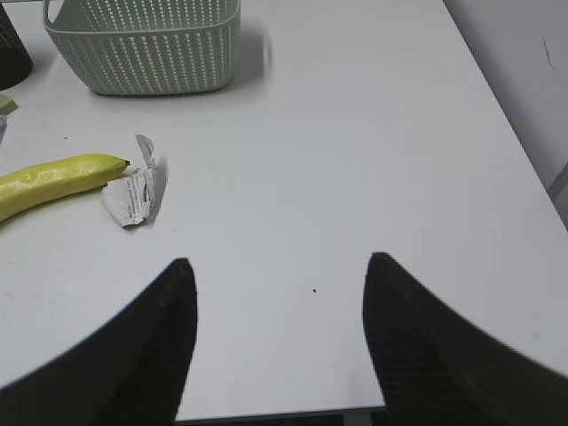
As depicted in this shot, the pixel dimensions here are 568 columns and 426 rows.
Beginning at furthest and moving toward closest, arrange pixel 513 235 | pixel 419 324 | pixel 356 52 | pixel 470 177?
pixel 356 52
pixel 470 177
pixel 513 235
pixel 419 324

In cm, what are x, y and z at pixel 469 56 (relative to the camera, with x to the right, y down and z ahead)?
(23.2, -17.7, 55.4)

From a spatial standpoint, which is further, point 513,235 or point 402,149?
point 402,149

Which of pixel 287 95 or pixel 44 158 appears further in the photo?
pixel 287 95

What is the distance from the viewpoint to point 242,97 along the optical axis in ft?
1.698

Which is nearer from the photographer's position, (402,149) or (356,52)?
(402,149)

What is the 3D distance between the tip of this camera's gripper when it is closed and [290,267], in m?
0.258

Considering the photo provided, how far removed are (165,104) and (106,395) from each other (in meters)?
0.485

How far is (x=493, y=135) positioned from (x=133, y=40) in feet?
1.276

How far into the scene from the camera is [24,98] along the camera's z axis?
0.523 meters

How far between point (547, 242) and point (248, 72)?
1.231 feet

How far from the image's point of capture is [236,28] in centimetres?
47.9

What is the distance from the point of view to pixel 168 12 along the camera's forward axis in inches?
22.62

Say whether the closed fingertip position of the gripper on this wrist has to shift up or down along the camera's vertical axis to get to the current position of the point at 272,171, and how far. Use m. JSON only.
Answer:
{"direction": "up", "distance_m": 0.051}

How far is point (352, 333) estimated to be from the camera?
0.343m

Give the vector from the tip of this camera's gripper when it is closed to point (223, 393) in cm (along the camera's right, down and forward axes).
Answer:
(-4.4, 11.8, 19.7)

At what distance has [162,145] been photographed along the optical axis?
471 millimetres

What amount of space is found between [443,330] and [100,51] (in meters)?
0.473

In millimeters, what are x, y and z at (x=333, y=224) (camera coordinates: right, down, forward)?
(44, 26, 402)

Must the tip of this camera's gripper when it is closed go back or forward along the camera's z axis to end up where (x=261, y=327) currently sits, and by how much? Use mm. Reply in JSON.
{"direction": "forward", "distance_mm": 226}

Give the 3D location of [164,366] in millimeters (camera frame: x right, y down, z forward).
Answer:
(-25, 36, 92)

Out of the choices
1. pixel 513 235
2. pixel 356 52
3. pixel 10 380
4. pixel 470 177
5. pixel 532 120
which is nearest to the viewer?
pixel 10 380

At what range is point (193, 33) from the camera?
44.9cm

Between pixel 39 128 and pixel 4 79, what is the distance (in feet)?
0.318

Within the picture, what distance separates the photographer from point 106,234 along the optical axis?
0.402 m

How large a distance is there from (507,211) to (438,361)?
0.383 metres

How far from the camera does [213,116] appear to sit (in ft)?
1.634
